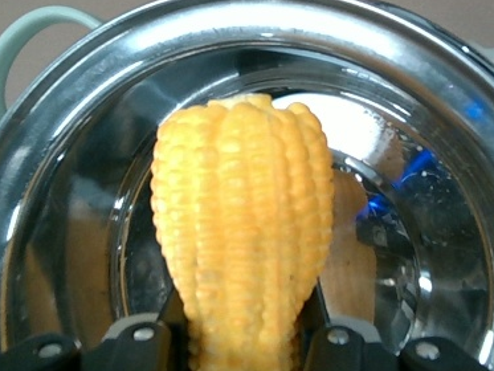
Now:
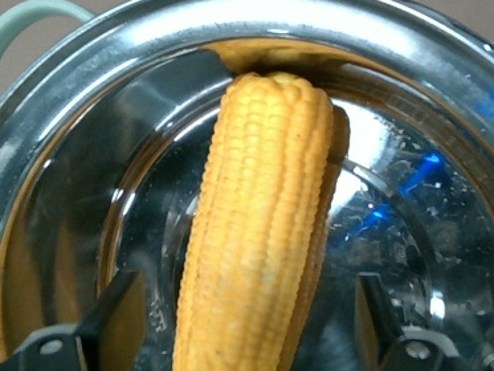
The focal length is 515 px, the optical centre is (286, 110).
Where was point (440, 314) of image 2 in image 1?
[427, 292]
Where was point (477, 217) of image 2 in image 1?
[461, 203]
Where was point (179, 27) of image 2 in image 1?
[180, 32]
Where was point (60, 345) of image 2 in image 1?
on the gripper
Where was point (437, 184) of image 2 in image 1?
[424, 173]
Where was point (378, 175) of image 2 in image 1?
[369, 165]
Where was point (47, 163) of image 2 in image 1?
[59, 159]
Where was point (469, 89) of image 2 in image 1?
[445, 86]
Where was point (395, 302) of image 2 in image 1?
[390, 282]
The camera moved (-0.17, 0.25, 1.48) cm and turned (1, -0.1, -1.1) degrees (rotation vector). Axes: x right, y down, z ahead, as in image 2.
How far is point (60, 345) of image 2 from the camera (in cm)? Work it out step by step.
Same point in image 1: it moves with the camera, so can't triangulate
Depth by eye ≈ 11.3 cm
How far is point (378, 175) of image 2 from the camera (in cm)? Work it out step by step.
Same point in image 1: (369, 165)
Lens distortion: small
With the camera's turn undone = (369, 165) rotated by (-1, 0.1, 1.1) degrees = (369, 176)
Parallax in x = 369 - 378 = -9 px, too small to triangulate
Depth by eye ≈ 23.2 cm
